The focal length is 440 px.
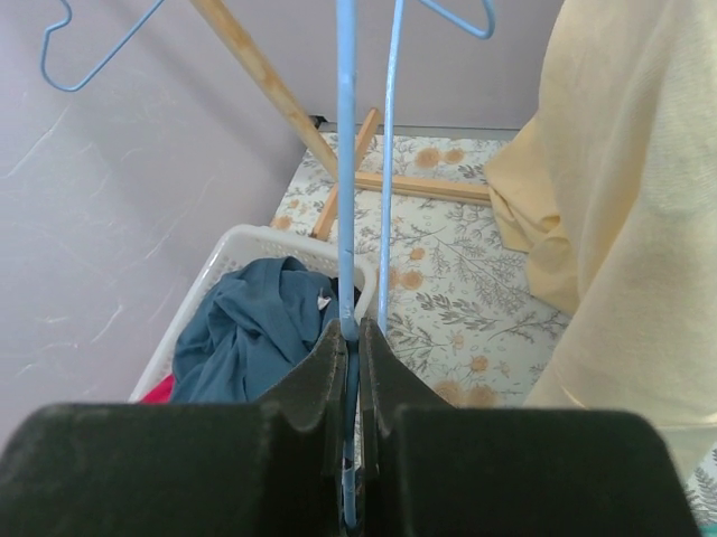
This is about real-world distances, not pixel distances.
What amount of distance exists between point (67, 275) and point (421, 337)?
0.443m

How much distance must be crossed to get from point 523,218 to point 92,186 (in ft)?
1.719

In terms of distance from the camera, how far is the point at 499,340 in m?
0.513

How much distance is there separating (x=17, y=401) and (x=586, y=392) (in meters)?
0.618

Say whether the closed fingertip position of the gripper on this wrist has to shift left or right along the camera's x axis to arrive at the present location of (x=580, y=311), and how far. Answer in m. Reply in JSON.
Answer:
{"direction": "right", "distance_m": 0.068}

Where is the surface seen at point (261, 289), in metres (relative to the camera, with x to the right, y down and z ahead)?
(-0.111, 0.018, 0.502)

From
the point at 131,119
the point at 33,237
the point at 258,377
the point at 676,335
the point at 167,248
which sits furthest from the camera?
the point at 167,248

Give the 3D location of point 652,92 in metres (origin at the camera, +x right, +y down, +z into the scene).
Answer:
(0.058, -0.036, 0.085)

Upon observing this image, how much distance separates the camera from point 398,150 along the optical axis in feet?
2.298

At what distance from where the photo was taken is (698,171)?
0.253ft

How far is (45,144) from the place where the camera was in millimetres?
486

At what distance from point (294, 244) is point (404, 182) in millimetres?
190

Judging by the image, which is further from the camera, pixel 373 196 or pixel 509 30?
pixel 373 196

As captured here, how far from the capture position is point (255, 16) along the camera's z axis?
2.117 ft

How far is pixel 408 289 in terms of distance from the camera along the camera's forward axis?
23.19 inches

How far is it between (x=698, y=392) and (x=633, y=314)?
35mm

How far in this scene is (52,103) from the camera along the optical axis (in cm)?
48.3

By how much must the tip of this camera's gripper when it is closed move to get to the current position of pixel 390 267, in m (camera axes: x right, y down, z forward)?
(0.045, -0.027, 0.463)

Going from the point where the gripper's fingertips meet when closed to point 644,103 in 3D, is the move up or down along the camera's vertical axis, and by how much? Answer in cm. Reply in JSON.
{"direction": "up", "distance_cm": 5.4}

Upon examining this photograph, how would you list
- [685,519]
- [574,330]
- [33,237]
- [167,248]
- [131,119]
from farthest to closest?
[167,248]
[131,119]
[33,237]
[574,330]
[685,519]

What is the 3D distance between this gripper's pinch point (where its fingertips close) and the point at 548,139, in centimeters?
14.0

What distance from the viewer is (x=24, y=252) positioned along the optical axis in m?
0.491

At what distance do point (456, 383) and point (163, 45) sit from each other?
56.9 centimetres

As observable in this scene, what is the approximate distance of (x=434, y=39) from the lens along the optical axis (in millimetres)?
563

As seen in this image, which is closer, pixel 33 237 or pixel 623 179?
pixel 623 179

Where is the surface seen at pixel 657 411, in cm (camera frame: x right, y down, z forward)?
(8.9, 4.1, 13.0)

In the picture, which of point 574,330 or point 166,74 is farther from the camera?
point 166,74
